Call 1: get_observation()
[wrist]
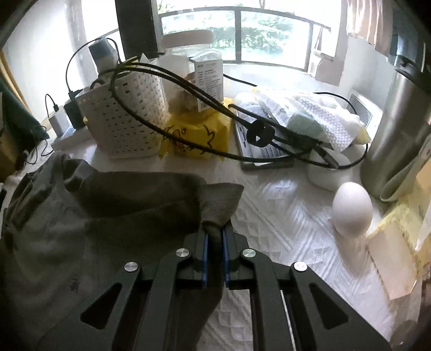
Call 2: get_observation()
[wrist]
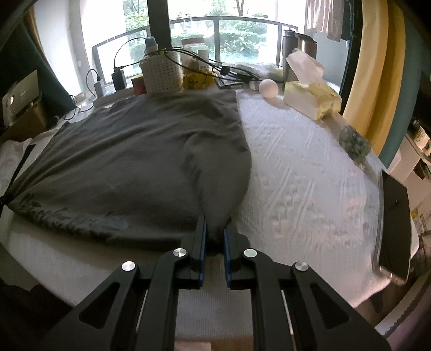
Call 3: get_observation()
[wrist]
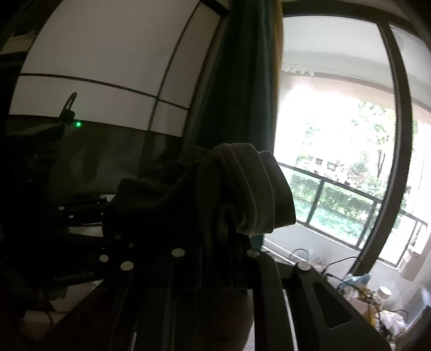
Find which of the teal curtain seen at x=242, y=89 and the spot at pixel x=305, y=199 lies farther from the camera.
The spot at pixel x=305, y=199
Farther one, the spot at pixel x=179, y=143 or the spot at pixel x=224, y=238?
The spot at pixel x=179, y=143
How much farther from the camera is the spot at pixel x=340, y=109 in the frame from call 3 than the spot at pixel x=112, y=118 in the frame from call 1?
49.2 inches
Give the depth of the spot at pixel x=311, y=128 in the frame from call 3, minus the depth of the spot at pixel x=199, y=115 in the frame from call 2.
58.7 inches
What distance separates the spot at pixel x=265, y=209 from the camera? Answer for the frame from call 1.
5.9 inches
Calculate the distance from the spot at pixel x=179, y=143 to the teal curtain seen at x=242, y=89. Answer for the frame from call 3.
13.2 inches
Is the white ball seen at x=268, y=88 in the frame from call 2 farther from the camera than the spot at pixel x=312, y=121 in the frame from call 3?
No
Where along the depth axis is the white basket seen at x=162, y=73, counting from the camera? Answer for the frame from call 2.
13.9 inches
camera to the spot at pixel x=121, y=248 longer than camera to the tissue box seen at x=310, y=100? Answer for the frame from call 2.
No
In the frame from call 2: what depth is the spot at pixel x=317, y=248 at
4.8 inches
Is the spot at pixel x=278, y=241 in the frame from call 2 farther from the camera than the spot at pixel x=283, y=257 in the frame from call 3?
No
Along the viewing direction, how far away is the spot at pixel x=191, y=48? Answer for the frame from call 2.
13.1 inches
